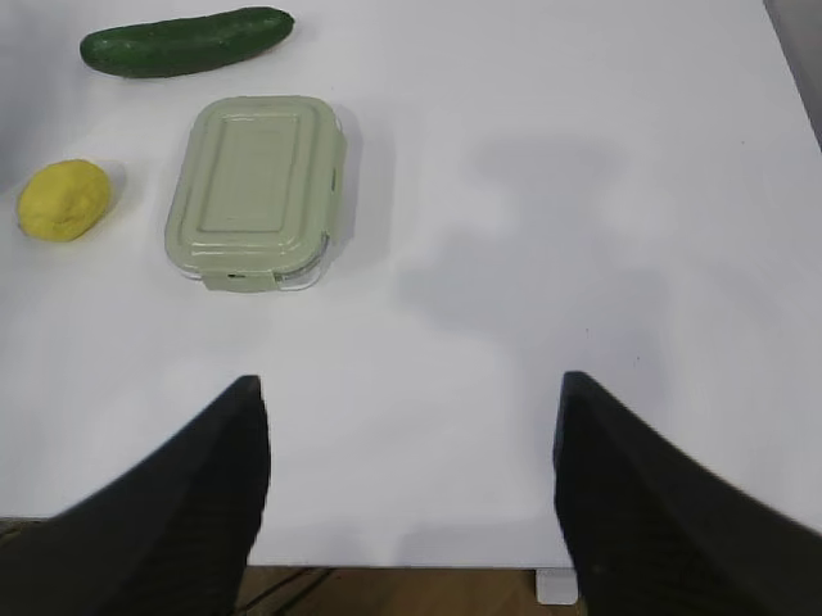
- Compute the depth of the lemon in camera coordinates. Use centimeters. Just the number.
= 43.5
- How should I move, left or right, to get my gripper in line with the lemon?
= left
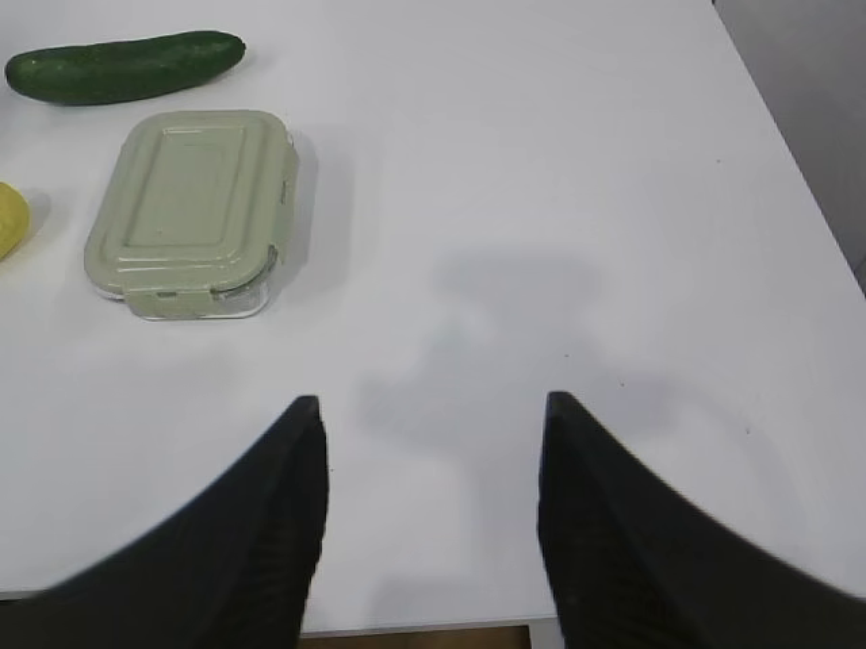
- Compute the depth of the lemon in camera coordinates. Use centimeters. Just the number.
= 42.0
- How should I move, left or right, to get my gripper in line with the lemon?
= left
